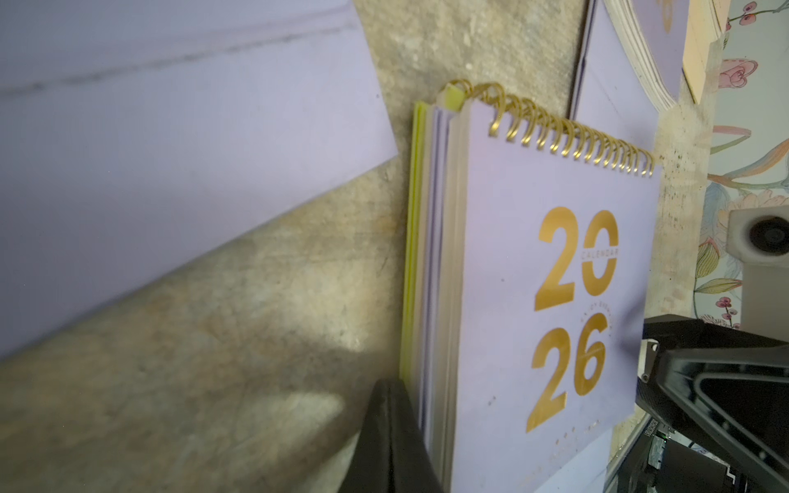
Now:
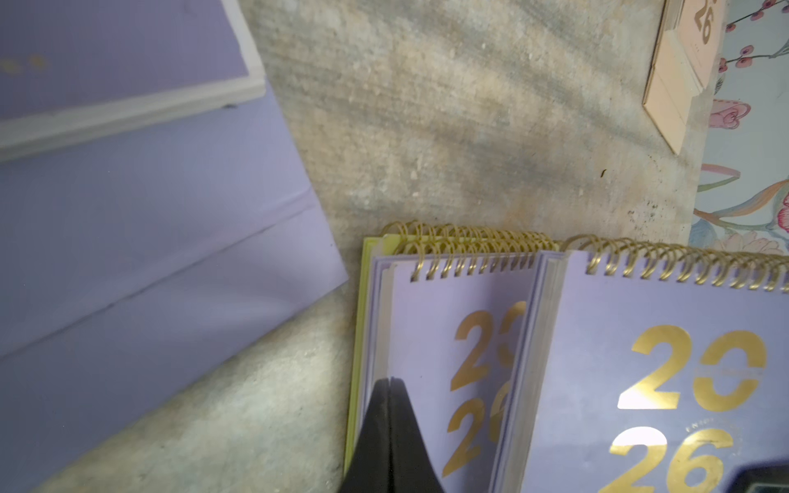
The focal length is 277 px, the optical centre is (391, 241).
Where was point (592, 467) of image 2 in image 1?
moved
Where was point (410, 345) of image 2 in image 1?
[490, 233]
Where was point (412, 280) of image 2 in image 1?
[490, 135]
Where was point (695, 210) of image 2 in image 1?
[708, 173]
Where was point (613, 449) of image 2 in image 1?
moved
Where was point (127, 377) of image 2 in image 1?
[78, 241]
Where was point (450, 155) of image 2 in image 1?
[503, 28]
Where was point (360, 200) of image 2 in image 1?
[408, 53]
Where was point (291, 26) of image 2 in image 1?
out of view
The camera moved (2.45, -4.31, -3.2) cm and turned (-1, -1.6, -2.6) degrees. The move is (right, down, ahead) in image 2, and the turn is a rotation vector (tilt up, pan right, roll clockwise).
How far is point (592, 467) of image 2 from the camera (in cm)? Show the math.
Match in image 1: it moved, so can't triangulate
Depth by eye ≈ 12.4 cm
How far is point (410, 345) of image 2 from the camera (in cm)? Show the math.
Match in image 1: (490, 233)
Lens distortion: small
Without the rotation = (490, 233) rotated by (1, 1.6, 2.6) degrees = (499, 233)
Parallax in y = 233 − 345 = -112 px
Pixels from centre = 233 − 241 = -8 px
Depth = (focal length × move down − pixels from centre × move ahead) ÷ parallax = (277 × (-4.31) − (-8) × (-3.2)) ÷ (-112) = (-1193.87 − 25.6) ÷ (-112) = -1219.47 ÷ (-112) = 10.9 cm
